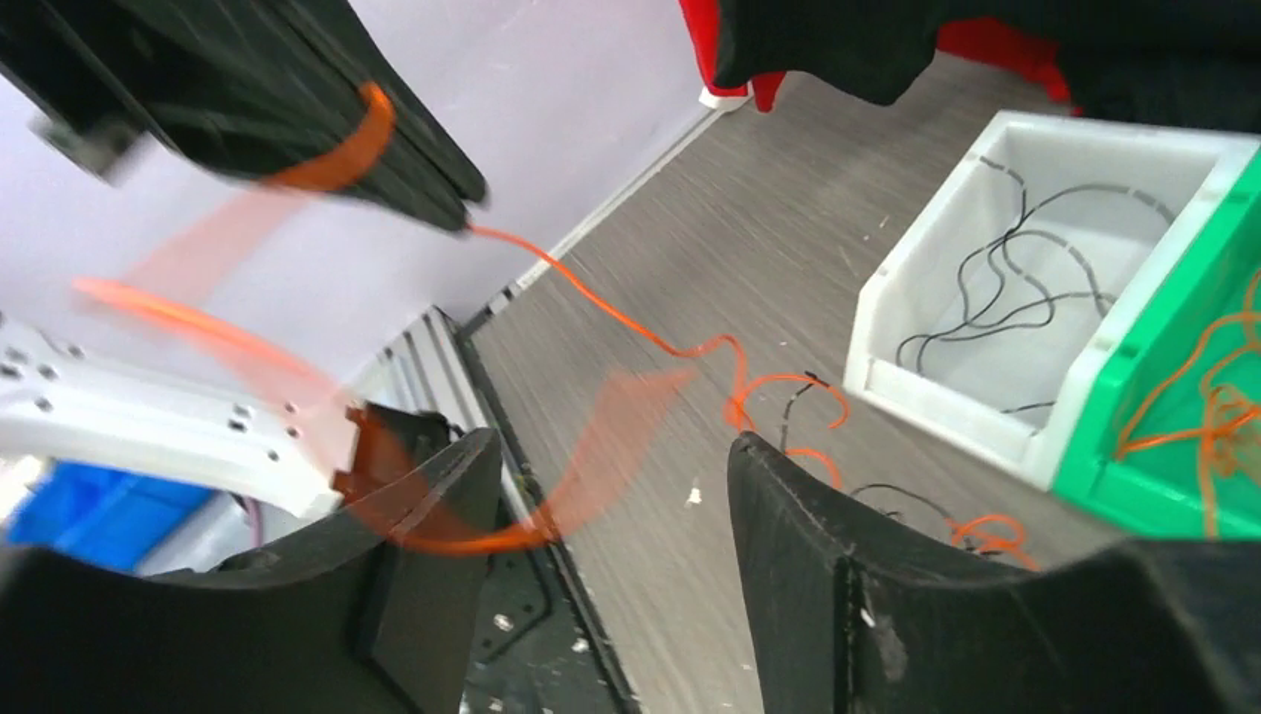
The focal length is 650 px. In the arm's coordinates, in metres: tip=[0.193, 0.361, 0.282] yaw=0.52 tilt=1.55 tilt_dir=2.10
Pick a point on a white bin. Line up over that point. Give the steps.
White bin: pixel (1044, 149)
Where the gripper would land: (867, 678)
Gap right in the image ≈ 0.172 m
Gap up in the image ≈ 0.239 m
Image right, in the arm's axes = (cos(yaw), sin(yaw)) = (cos(0.52), sin(0.52)) = (0.868, 0.497)
Image up, in the arm's axes = (-sin(yaw), cos(yaw)) = (-0.497, 0.868)
Move = gap right × image right + gap up × image up = 0.172 × (0.868, 0.497) + 0.239 × (-0.497, 0.868) = (0.031, 0.293) m
Goal = tip + move = (0.193, 0.361) + (0.031, 0.293) = (0.224, 0.654) m
Distance to move = √(0.031² + 0.293²) = 0.295 m
Lined up already (within 0.02 m)? 0.295 ≥ 0.02, so no
